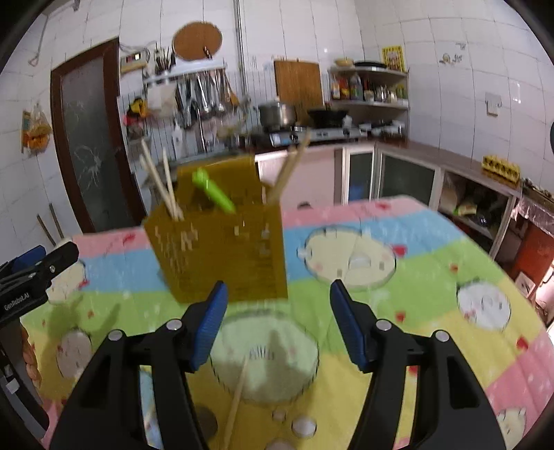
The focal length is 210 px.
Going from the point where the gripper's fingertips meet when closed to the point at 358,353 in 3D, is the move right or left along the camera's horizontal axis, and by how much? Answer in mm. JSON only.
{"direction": "right", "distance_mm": 29}

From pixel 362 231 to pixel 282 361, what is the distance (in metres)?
0.258

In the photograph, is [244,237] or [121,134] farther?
[121,134]

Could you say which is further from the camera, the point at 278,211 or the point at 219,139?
the point at 219,139

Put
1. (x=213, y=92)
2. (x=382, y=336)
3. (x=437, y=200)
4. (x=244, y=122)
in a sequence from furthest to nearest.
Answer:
1. (x=244, y=122)
2. (x=213, y=92)
3. (x=437, y=200)
4. (x=382, y=336)

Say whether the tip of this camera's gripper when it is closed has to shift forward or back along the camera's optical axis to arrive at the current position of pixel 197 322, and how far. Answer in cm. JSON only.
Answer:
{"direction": "back", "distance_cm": 5.1}

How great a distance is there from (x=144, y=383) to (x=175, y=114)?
154.7 centimetres

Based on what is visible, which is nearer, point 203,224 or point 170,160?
point 203,224

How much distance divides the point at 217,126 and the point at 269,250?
1.435m

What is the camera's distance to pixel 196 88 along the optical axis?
1.154 meters

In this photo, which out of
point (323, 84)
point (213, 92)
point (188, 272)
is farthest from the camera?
point (323, 84)

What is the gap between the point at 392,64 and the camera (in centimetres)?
135.2

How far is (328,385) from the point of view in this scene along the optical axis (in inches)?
6.19

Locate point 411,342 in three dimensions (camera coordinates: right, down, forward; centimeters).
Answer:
(5.2, 4.5, 6.2)

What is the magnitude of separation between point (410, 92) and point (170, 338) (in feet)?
7.138

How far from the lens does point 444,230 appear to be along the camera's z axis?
1.025 feet

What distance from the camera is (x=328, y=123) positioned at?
4.439 ft

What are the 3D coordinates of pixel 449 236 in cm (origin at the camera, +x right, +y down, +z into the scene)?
(31.2, 1.7, 29.4)

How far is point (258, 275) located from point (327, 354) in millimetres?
118

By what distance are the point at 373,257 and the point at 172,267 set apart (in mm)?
279

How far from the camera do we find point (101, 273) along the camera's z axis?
0.309 meters

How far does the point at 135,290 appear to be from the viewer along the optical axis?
0.910 ft

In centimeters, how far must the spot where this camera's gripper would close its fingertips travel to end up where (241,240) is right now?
9.9

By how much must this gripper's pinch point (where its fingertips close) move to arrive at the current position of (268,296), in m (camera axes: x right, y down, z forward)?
(-0.013, 0.049, 0.128)

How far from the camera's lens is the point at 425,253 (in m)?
0.283

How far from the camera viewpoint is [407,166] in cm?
118.9

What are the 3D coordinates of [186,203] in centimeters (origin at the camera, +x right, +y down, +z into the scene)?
(-12.4, -3.3, 26.9)
